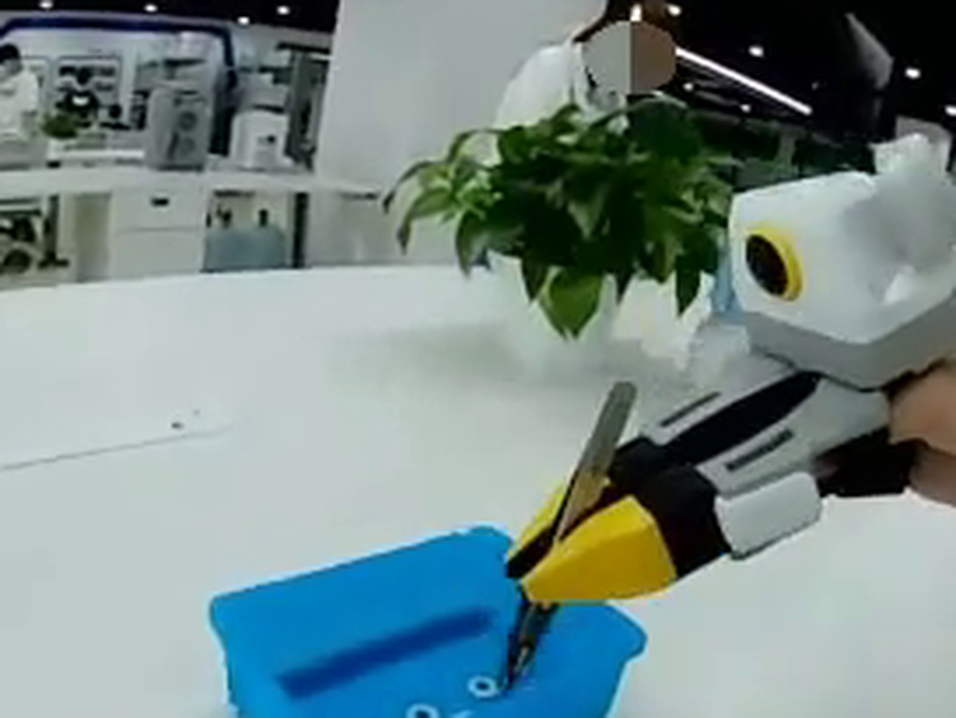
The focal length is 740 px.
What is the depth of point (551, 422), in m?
0.715
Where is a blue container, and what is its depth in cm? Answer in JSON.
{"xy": [365, 667], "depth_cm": 34.7}
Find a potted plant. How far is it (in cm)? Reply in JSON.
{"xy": [586, 204], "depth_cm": 70.6}
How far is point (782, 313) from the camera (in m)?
0.245
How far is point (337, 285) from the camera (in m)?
1.136
